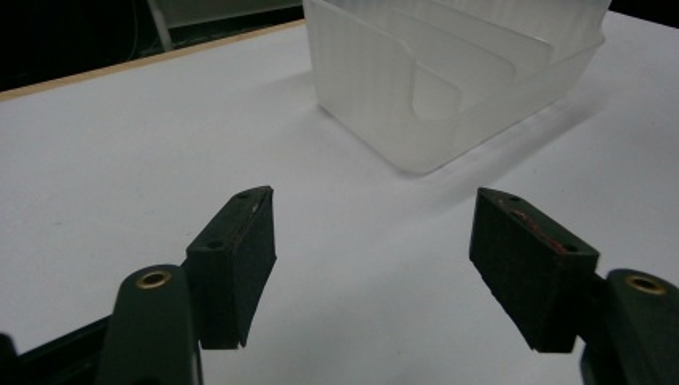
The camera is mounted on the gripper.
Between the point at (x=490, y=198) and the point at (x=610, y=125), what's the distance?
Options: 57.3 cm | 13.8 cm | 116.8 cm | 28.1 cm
28.1 cm
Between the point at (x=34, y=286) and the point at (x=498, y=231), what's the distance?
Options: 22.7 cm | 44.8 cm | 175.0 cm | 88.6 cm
22.7 cm
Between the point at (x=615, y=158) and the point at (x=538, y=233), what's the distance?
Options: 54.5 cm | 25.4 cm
25.4 cm
